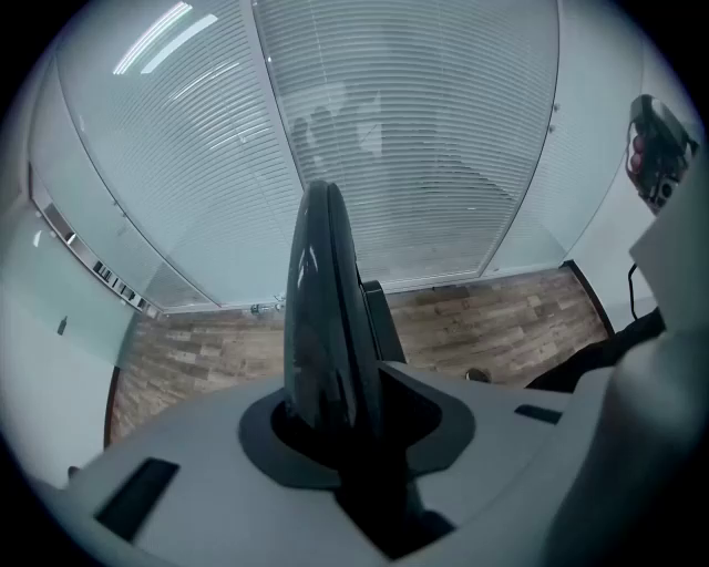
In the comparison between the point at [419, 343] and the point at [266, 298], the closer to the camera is the point at [419, 343].
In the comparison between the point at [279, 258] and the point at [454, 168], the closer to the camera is the point at [454, 168].
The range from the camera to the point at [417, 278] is 119.0 cm.
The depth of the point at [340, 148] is 51.7 cm.
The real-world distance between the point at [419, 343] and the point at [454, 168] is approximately 98.5 cm.
